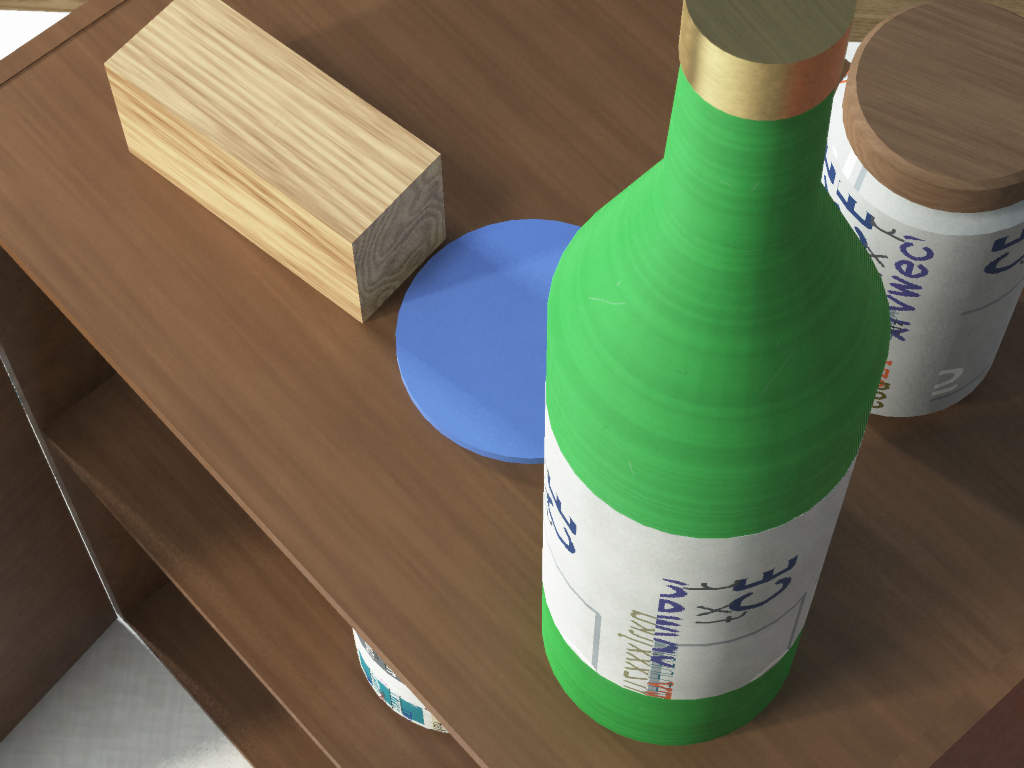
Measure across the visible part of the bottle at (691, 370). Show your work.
True size ≈ 7.3 cm
Endpoints: (546, 368), (881, 374)
Size in pixels = √((881 − 546)² + (374 − 368)²) = 335 px
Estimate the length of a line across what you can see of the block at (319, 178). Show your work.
True size ≈ 11.5 cm
Endpoints: (131, 39), (426, 257)
Size in pixels = √((426 − 131)² + (257 − 39)²) = 367 px
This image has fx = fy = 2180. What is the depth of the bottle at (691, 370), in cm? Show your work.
Depth = focal length × true size / size in pixels = 2180 × 7.3 / 335 = 47.5 cm
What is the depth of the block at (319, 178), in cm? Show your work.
Depth = focal length × true size / size in pixels = 2180 × 11.5 / 367 = 68.3 cm
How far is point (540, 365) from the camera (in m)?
0.683
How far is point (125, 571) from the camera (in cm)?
107.3
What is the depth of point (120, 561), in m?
1.062
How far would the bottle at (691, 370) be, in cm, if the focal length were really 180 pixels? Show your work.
Depth = focal length × true size / size in pixels = 180 × 7.3 / 335 = 3.9 cm
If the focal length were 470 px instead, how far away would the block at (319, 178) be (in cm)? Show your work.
Depth = focal length × true size / size in pixels = 470 × 11.5 / 367 = 14.7 cm
